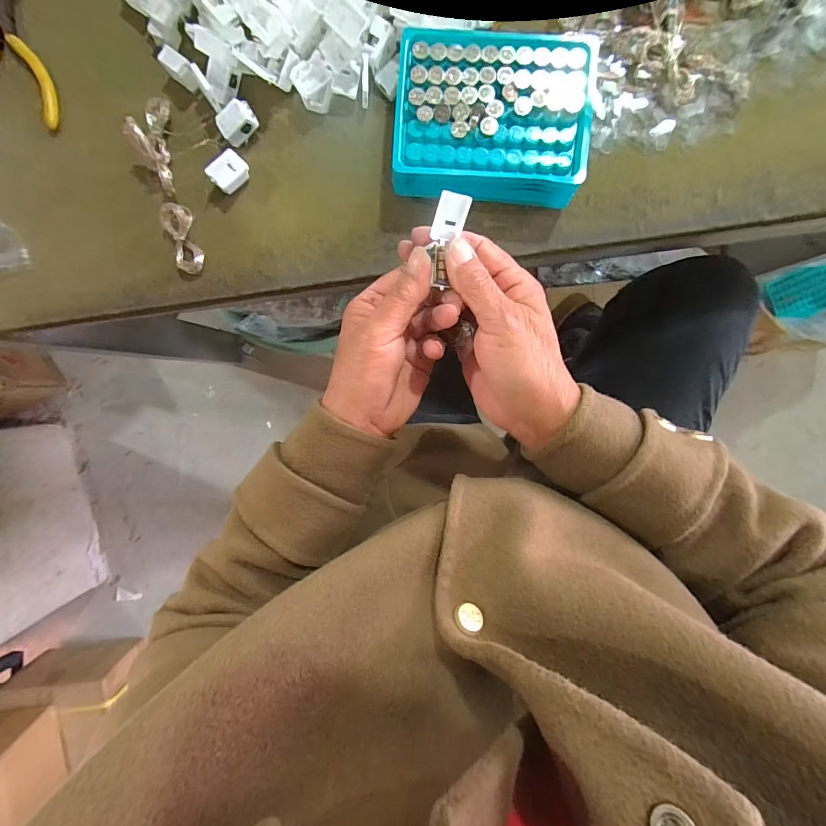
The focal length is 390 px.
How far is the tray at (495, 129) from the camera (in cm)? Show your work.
Endpoints: (393, 120), (592, 120)
True span: about 14.2 cm
Apparent span = 592 - 393 = 199 px
Distance = focal length * true span / apparent span = 390 * 14.2 / 199 = 27.8 cm
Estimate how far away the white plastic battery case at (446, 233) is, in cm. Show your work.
Endpoints: (457, 193), (431, 287)
True span: about 6.0 cm
Apparent span = sqrt((457 - 431)^2 + (287 - 193)^2) = 98 px
Distance = focal length * true span / apparent span = 390 * 6.0 / 98 = 23.9 cm
